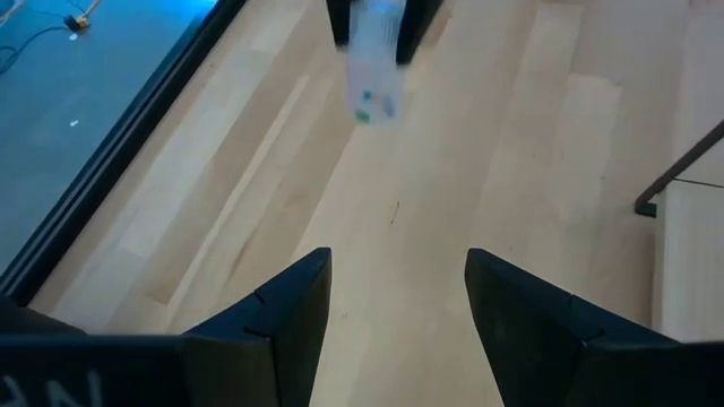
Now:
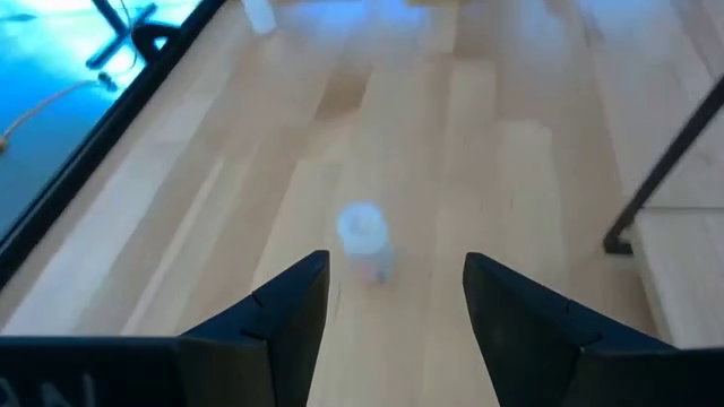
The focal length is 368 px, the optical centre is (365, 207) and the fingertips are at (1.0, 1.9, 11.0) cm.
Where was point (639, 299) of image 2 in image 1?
[649, 257]
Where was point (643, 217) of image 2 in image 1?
[672, 188]
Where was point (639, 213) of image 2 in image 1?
[671, 184]
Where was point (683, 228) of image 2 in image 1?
[707, 204]
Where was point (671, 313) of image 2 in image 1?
[668, 276]
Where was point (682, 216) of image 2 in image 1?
[711, 193]
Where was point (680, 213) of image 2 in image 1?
[710, 190]
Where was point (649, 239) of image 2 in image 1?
[672, 209]
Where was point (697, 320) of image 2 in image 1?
[689, 284]
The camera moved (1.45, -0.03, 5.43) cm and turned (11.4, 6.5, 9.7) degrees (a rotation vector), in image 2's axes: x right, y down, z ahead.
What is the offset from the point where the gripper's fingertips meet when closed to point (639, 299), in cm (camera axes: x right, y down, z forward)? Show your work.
Match in image 1: (649, 257)
Lens distortion: small
Without the rotation = (649, 257) rotated by (-11.4, -6.5, -9.7) degrees = (606, 283)
Parallax in x = 606 - 639 = -33 px
Pixels from centre = 606 - 365 = 241 px
Depth = (focal length * move right - pixels from centre * move ahead) / parallax = (368 * 1.45 - 241 * 5.43) / (-33) = (533.6 - 1308.63) / (-33) = -775.03 / (-33) = 23.5 cm
Right of the camera ~ 17.8 cm
Down from the camera ~ 6.0 cm
From the fingertips = (right, down, depth) - fingertips = (17.8, 6.0, 23.5) - (1.0, 1.9, 11.0) = (16.8, 4.1, 12.5) cm
Between the fingers? no
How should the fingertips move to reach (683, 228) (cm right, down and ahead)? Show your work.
Match in image 1: (707, 204)
Lens distortion: small
Without the rotation = (707, 204) rotated by (-11.4, -6.5, -9.7) degrees = (638, 225)
Parallax in x = 638 - 683 = -45 px
Pixels from centre = 638 - 365 = 273 px
Depth = (focal length * move right - pixels from centre * move ahead) / parallax = (368 * 1.45 - 273 * 5.43) / (-45) = (533.6 - 1482.39) / (-45) = -948.79 / (-45) = 21.1 cm
Right of the camera ~ 18.6 cm
Down from the camera ~ 1.3 cm
From the fingertips = (right, down, depth) - fingertips = (18.6, 1.3, 21.1) - (1.0, 1.9, 11.0) = (17.6, -0.6, 10.1) cm
Between the fingers? no
